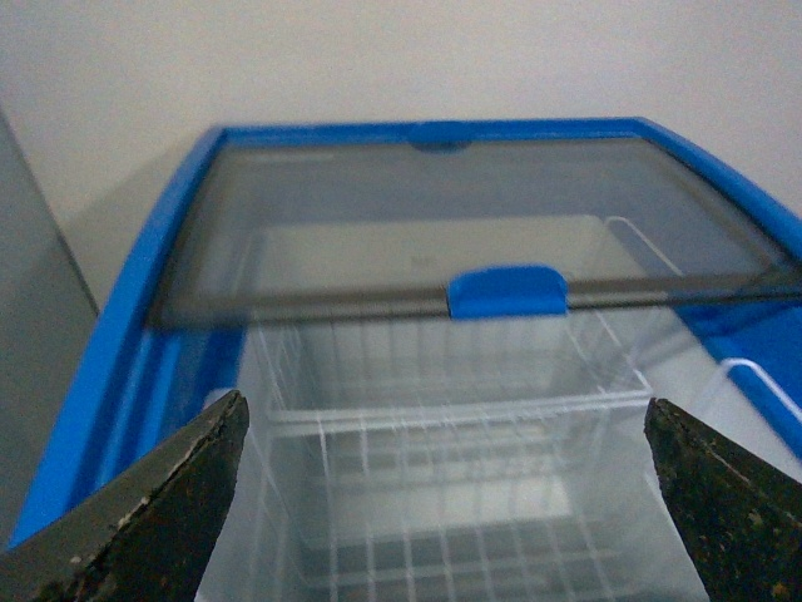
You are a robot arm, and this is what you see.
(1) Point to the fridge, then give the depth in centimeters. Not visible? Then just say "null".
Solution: (127, 339), 30.2 centimetres
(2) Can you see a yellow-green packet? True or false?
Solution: false
